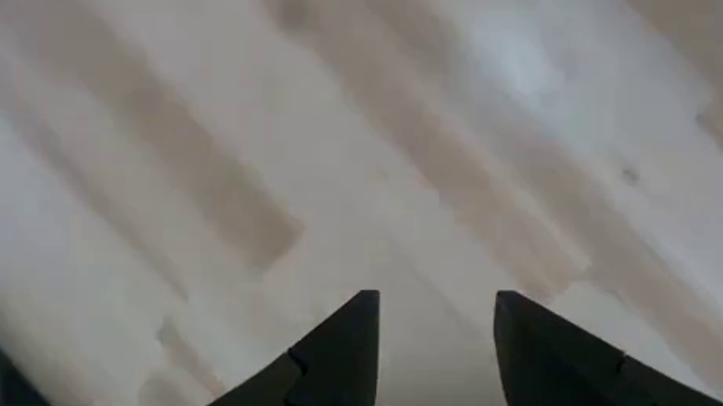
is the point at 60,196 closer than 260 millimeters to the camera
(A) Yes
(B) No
(B)
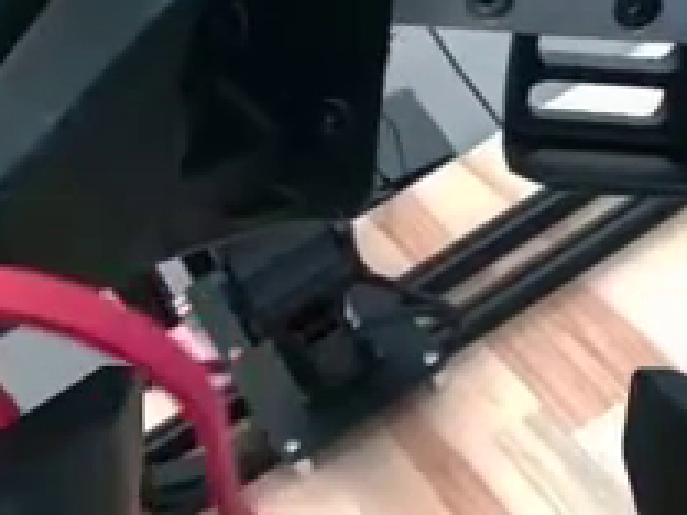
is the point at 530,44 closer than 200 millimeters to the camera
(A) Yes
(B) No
(A)
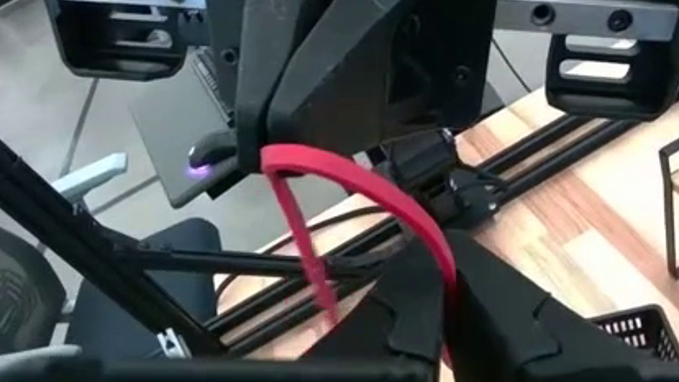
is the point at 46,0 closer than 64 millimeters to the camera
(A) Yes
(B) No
(B)
